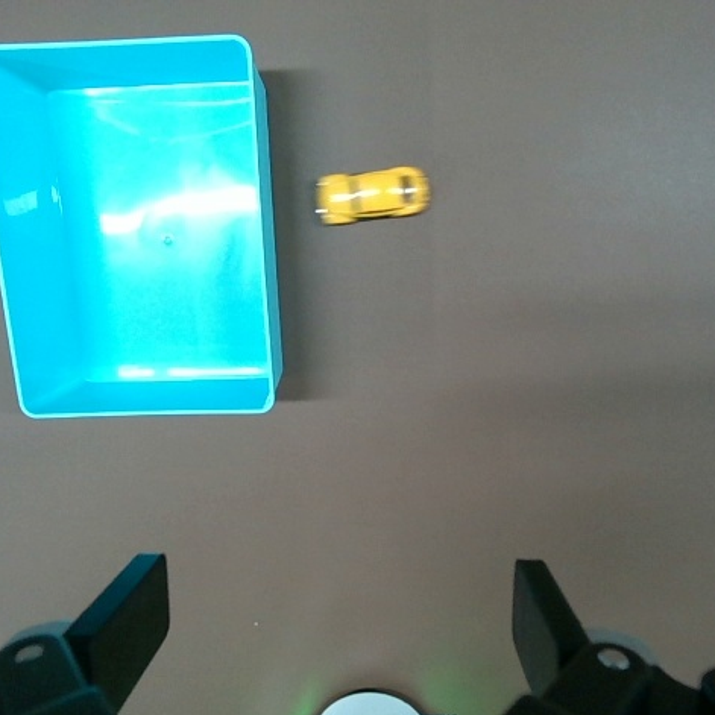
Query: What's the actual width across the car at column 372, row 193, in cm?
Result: 4.4 cm
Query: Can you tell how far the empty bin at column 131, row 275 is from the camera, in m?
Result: 0.621 m
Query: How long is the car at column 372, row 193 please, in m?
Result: 0.110 m
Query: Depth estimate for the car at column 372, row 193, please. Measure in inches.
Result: 22.6 in
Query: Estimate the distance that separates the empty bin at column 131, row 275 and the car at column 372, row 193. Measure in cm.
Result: 27.0 cm
